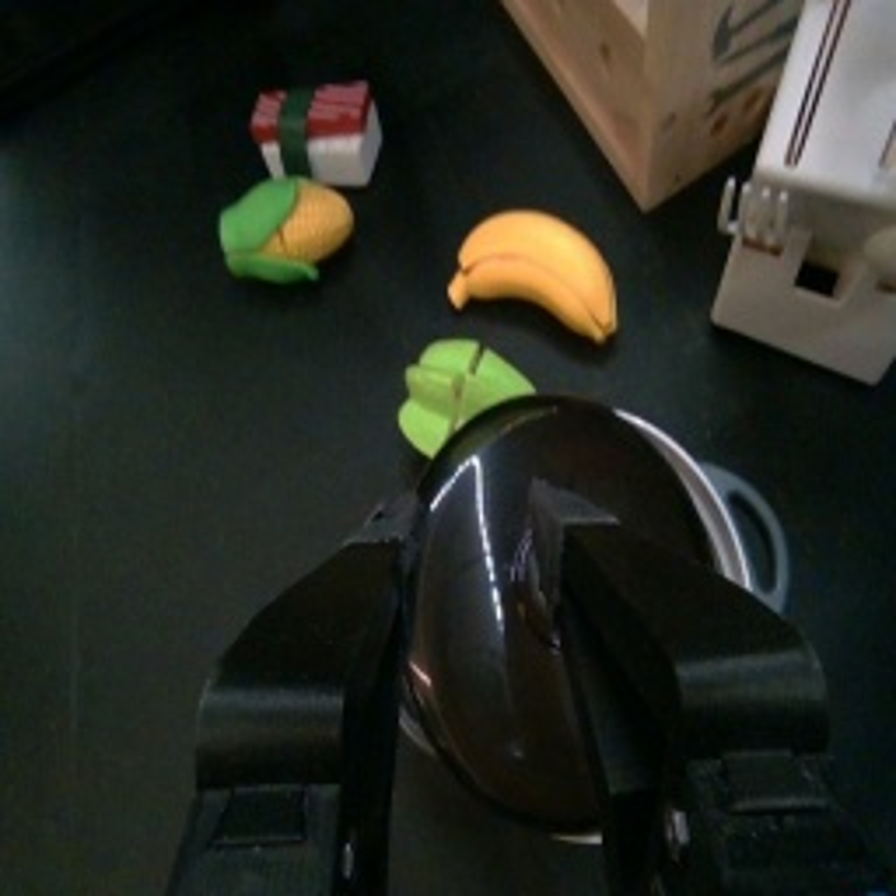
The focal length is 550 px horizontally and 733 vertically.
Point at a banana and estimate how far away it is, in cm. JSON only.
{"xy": [533, 257], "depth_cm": 27.5}
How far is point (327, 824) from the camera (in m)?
0.069
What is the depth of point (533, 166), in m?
0.328
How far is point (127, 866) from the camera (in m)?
0.235
